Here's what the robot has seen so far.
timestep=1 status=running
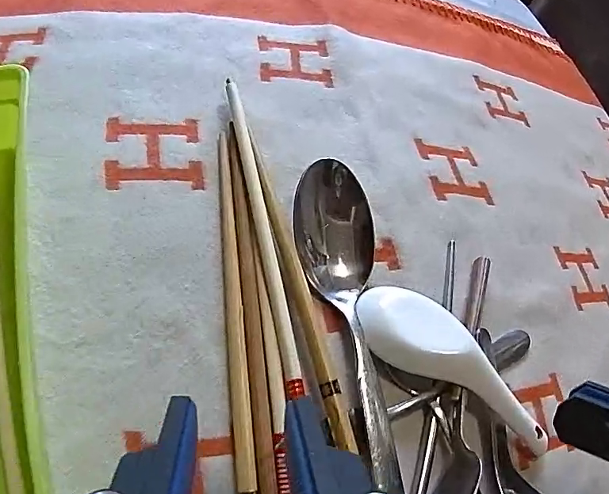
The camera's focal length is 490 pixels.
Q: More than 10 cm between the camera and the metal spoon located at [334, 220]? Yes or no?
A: Yes
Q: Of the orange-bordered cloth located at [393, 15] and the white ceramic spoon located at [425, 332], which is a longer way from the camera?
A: The orange-bordered cloth
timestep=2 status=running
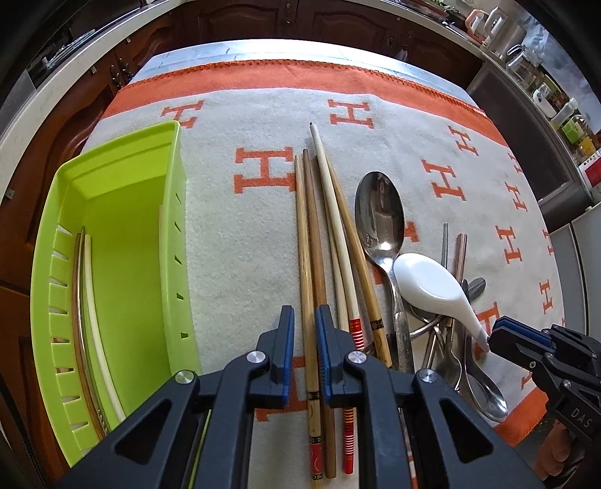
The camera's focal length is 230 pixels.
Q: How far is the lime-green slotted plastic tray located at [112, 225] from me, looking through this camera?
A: 13.2 cm
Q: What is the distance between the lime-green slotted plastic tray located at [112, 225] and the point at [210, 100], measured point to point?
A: 15.5 cm
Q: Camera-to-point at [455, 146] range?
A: 21.6 cm
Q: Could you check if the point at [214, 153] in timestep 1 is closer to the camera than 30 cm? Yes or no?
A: Yes
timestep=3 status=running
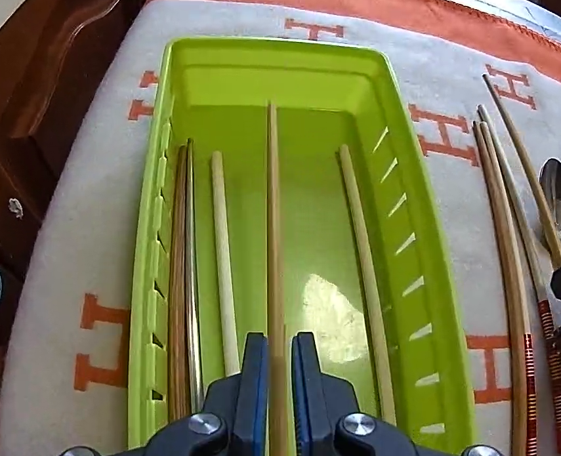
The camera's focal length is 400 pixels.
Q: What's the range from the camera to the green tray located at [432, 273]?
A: 15.4 cm
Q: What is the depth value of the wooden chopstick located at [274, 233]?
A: 15.4 cm
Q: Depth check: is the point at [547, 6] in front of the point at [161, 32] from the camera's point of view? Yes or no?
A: No
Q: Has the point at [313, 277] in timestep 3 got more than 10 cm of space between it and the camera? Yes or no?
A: Yes
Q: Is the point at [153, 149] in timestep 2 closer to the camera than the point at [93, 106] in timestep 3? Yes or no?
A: Yes
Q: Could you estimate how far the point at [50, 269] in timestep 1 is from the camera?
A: 17.6 cm
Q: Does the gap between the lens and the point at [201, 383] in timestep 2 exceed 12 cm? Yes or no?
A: No
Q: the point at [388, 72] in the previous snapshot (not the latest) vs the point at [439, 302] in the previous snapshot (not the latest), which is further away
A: The point at [388, 72] in the previous snapshot (not the latest)
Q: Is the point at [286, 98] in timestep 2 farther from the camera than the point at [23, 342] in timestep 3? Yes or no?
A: Yes
